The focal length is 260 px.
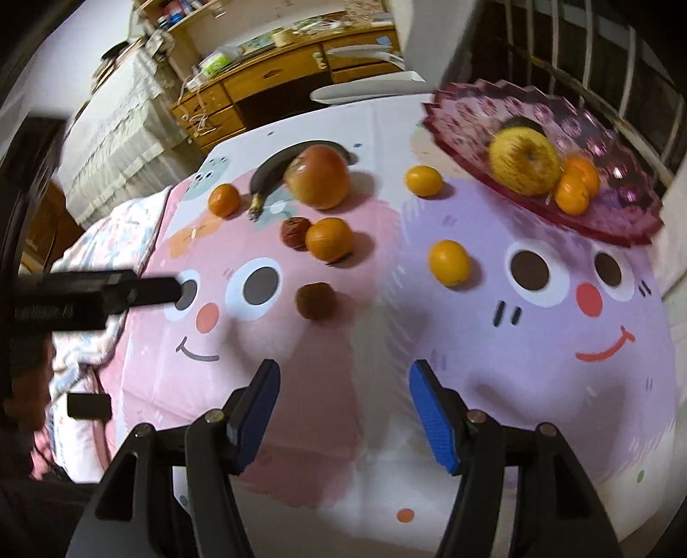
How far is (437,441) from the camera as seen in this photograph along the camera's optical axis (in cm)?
7.4

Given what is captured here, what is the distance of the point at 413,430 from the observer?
15.7cm

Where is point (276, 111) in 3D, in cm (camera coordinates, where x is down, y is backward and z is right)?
(-113.6, -129.1, -41.9)

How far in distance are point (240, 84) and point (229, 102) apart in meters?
0.11

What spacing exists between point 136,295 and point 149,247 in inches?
25.11

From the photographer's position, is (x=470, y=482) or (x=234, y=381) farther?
(x=234, y=381)

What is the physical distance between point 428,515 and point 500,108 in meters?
0.42

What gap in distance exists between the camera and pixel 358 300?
0.21 metres

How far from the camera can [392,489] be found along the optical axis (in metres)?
0.14

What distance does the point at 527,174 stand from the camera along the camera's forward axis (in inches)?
6.71

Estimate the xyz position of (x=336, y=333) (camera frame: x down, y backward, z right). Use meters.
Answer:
(0.029, -0.202, -0.006)

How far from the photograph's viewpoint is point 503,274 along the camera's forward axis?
186 millimetres

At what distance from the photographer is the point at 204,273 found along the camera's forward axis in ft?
0.91

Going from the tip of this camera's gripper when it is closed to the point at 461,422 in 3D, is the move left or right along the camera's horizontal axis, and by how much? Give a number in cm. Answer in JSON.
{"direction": "right", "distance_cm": 3.6}

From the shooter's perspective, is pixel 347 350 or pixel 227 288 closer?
pixel 347 350

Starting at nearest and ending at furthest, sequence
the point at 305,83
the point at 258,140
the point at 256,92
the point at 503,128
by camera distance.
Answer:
the point at 503,128, the point at 258,140, the point at 256,92, the point at 305,83

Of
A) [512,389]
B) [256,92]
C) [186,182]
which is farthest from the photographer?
[256,92]

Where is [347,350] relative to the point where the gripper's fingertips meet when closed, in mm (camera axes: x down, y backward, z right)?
(4, -65, 1)

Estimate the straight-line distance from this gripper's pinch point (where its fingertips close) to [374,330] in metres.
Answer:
0.07

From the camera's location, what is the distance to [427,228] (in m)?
0.22

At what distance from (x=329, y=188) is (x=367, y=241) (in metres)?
0.06

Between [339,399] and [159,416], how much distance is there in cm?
20.6

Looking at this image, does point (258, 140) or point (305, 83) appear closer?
point (258, 140)

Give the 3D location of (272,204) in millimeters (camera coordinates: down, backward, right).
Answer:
(-108, -292, -85)

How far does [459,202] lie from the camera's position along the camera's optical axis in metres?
0.23

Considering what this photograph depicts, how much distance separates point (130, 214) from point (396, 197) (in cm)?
98.1

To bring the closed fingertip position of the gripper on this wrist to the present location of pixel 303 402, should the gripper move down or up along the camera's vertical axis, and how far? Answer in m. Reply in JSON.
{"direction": "down", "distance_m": 0.044}
